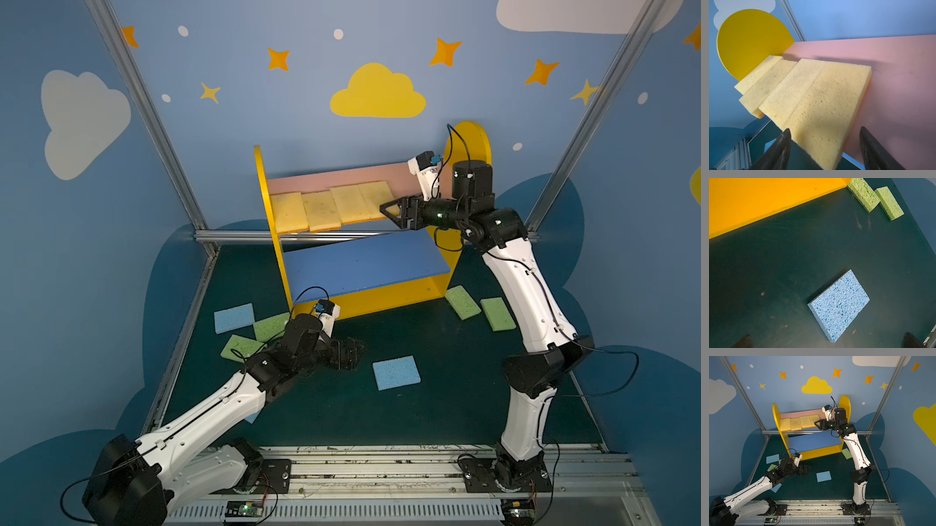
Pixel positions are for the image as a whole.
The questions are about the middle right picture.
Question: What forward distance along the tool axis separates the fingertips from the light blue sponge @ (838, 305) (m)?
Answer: The forward distance from the fingertips along the gripper's pointing direction to the light blue sponge @ (838, 305) is 0.149 metres.

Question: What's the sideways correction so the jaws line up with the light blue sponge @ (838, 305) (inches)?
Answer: I need to move sideways to line up with the light blue sponge @ (838, 305), and the move is 1.0 inches to the right.

